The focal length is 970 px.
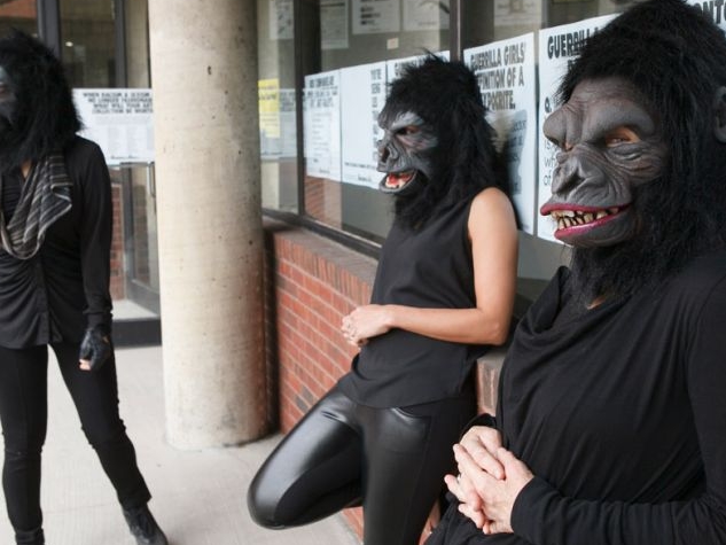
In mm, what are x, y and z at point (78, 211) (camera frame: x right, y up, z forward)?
(-1037, 222, 3625)

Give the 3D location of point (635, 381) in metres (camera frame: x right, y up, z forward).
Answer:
(0.42, -0.17, 1.47)

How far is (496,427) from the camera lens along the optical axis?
1.92 m

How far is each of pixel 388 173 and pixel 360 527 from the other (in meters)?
1.77

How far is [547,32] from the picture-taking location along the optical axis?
2.72m

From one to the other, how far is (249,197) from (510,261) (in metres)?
2.65

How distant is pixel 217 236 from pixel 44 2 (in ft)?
9.92

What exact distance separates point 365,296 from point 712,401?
2367 mm

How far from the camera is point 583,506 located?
1.52m

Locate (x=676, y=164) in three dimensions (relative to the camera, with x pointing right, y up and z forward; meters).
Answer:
(0.49, 0.17, 1.50)

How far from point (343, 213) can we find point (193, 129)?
86cm

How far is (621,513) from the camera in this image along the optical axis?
1.48m

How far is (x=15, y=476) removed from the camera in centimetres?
368

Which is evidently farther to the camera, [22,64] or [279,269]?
[279,269]

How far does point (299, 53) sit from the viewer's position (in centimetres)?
542

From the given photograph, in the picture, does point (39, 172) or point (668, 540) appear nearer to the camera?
point (668, 540)

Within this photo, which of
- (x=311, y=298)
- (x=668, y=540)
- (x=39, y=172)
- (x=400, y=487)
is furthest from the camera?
(x=311, y=298)

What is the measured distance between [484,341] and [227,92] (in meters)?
2.69

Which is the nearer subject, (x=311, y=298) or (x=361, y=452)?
(x=361, y=452)

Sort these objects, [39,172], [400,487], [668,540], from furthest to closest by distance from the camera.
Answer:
[39,172]
[400,487]
[668,540]

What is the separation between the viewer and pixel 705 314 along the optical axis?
54.3 inches

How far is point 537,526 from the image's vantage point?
1.55 metres

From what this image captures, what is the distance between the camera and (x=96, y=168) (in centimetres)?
367
